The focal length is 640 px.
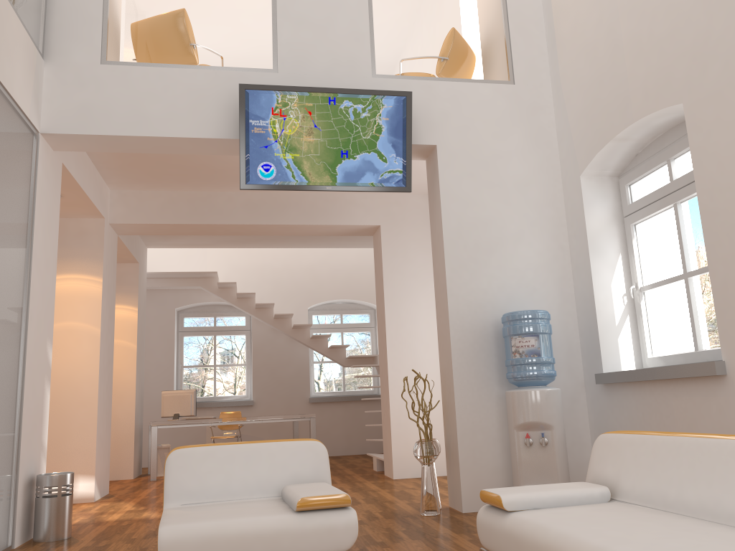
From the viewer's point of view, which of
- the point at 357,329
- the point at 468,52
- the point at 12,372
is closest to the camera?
the point at 12,372

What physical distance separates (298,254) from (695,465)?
9.53m

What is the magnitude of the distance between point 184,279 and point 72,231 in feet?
11.8

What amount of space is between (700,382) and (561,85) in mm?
2882

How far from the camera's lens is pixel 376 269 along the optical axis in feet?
26.5

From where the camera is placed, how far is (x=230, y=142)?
17.1 ft

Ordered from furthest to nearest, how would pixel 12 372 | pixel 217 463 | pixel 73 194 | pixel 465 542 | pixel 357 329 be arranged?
pixel 357 329 > pixel 73 194 > pixel 12 372 > pixel 465 542 > pixel 217 463

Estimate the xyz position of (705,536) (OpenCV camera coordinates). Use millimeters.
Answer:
(1113, 858, 2093)

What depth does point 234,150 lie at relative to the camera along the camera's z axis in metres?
5.36

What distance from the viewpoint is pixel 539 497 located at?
281 centimetres

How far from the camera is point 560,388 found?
5.19 meters

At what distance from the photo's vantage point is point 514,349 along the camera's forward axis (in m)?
4.83

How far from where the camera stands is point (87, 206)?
6605 millimetres

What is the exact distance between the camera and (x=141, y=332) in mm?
9300

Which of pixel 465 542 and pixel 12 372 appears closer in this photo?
pixel 465 542

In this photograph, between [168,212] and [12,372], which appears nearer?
[12,372]

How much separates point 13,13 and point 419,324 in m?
5.07

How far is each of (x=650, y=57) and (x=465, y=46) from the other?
1.82 m

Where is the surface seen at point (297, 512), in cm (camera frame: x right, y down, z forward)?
(-33, 113, 303)

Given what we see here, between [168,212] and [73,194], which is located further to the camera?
[168,212]

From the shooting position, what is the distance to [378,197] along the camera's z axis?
787cm

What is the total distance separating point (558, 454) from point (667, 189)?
2.10 metres

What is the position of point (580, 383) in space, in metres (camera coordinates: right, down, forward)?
(1.75, 0.89, 5.23)
